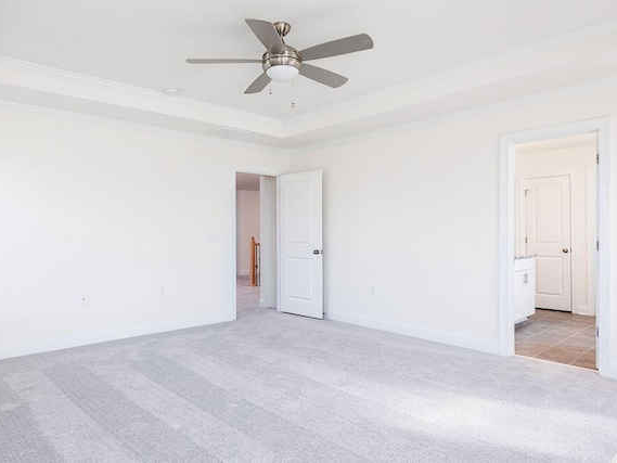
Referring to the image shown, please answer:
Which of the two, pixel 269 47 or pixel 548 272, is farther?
pixel 548 272

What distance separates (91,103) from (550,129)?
4.26m

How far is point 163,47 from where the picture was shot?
3.20 metres

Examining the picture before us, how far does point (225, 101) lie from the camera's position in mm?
4533

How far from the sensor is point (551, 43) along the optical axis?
3.16 metres

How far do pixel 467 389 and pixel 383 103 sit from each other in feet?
9.20

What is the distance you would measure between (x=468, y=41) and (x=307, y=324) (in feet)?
11.9

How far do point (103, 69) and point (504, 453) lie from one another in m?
4.11

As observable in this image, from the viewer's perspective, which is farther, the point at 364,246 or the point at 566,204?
the point at 566,204

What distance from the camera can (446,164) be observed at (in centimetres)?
448

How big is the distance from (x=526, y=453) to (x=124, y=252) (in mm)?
4172

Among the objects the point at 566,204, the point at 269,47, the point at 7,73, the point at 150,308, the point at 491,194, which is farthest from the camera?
the point at 566,204

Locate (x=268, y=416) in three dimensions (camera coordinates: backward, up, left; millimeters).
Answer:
(-2648, -1190, 259)

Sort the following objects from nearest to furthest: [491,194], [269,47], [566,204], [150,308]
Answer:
[269,47]
[491,194]
[150,308]
[566,204]

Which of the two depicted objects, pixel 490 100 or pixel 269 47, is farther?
pixel 490 100

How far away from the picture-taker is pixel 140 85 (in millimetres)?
3995

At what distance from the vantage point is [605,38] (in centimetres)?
295

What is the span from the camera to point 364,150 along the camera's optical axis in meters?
5.28

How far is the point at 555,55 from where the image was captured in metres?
3.16

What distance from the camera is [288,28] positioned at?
2896 mm

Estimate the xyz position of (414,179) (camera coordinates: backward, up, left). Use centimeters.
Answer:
(-477, 60, -121)

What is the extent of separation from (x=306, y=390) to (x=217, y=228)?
2936 millimetres

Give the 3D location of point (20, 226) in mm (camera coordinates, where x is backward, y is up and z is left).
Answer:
(-3950, 52, 2803)
